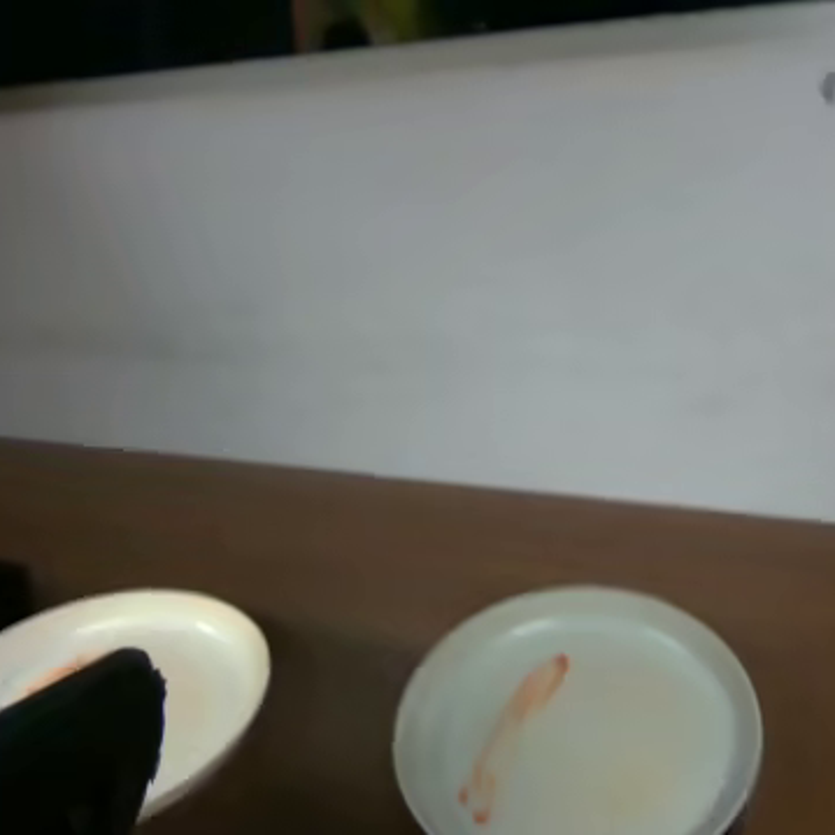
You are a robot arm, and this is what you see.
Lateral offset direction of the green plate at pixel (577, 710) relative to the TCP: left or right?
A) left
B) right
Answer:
B
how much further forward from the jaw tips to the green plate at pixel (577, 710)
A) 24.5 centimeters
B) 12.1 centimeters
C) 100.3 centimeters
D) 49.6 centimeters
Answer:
A
